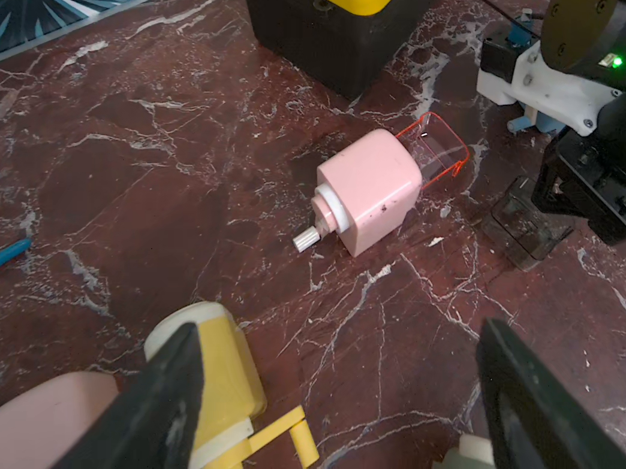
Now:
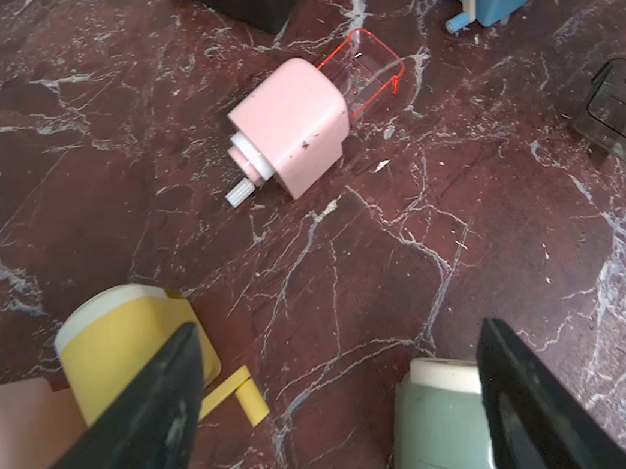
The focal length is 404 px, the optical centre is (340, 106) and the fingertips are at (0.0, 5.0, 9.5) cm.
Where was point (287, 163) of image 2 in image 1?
[366, 221]
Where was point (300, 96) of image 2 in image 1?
[385, 163]
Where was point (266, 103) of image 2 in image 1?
[353, 164]
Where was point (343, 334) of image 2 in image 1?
[385, 399]
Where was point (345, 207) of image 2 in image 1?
[398, 274]
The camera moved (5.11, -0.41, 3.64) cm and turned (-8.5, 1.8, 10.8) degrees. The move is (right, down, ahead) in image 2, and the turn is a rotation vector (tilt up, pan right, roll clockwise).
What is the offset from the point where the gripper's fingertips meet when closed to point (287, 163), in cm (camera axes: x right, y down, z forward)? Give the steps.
Match in image 1: (366, 221)
Lens distortion: small
Corrected for the turn = (366, 221) rotated by (8.5, -1.8, -10.8) degrees = (368, 153)
Disparity in x = 368 - 287 = 81 px
Pixels from centre = 368 - 340 = 28 px
Depth = (focal length * move right - pixels from centre * move ahead) / disparity = (404 * 5.11 - 28 * 3.64) / 81 = (2064.44 - 101.92) / 81 = 1962.52 / 81 = 24.2 cm
Right of the camera ≈ -3.2 cm
Down from the camera ≈ 3.2 cm
Offset = (right, down, depth) - fingertips = (-3.2, 3.2, 24.2) - (0.0, 5.0, 9.5) = (-3.2, -1.8, 14.7) cm
Is that point where the fingertips would close? no
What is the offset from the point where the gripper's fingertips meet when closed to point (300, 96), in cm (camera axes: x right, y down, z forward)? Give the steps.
Match in image 1: (385, 163)
Lens distortion: small
Corrected for the turn = (385, 163) rotated by (8.5, -1.8, -10.8) degrees = (376, 95)
Disparity in x = 376 - 300 = 76 px
Pixels from centre = 376 - 340 = 36 px
Depth = (focal length * move right - pixels from centre * move ahead) / disparity = (404 * 5.11 - 36 * 3.64) / 76 = (2064.44 - 131.04) / 76 = 1933.4 / 76 = 25.4 cm
Right of the camera = (x - centre x) * depth / focal length = (300 - 340) * 25.4 / 404 = -2.5 cm
Down from the camera = (y - centre y) * depth / focal length = (96 - 106) * 25.4 / 404 = -0.6 cm
Offset = (right, down, depth) - fingertips = (-2.5, -0.6, 25.4) - (0.0, 5.0, 9.5) = (-2.5, -5.6, 15.9) cm
Is that point where the fingertips would close? no
